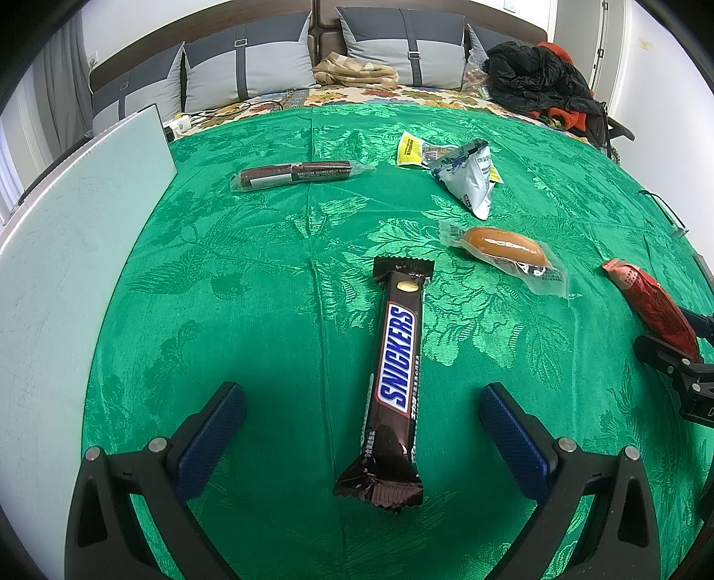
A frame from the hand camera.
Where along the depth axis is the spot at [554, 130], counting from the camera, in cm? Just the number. 69.0
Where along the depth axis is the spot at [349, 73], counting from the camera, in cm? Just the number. 75.5
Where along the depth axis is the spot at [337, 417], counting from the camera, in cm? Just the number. 10.6
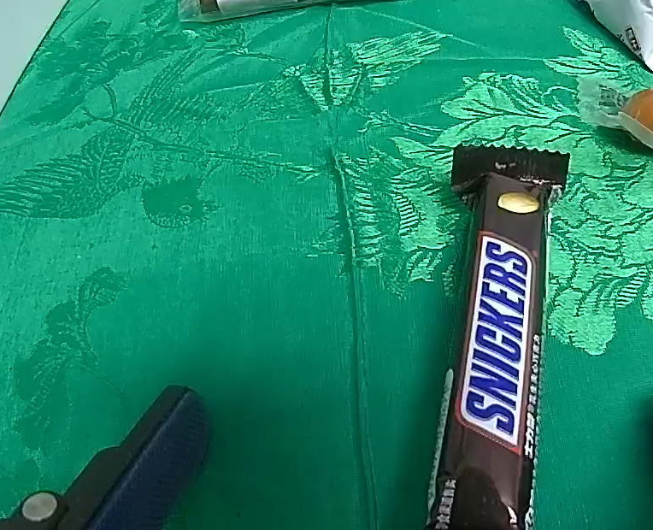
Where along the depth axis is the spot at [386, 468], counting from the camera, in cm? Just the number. 10.6
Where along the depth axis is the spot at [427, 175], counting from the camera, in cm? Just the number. 14.8
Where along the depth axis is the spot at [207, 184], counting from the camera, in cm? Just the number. 16.0
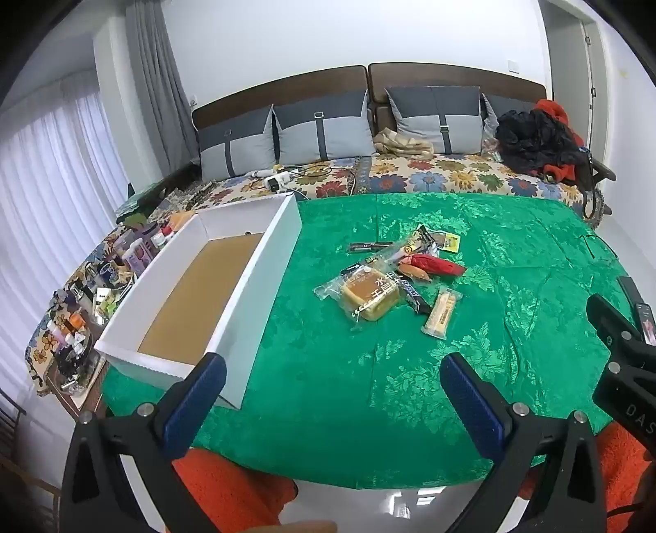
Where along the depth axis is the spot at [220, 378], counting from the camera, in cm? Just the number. 10.3
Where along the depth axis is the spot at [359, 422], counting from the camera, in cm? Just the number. 28.6
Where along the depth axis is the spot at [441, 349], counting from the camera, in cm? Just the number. 33.7
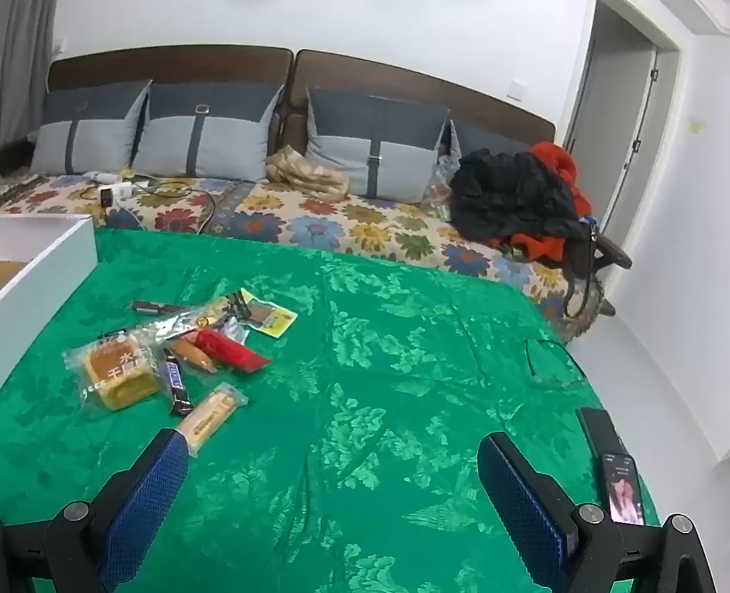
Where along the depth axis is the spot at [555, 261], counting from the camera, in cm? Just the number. 127.1
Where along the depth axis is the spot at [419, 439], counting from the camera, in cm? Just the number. 40.1
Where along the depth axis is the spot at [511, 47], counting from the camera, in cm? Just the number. 139.3
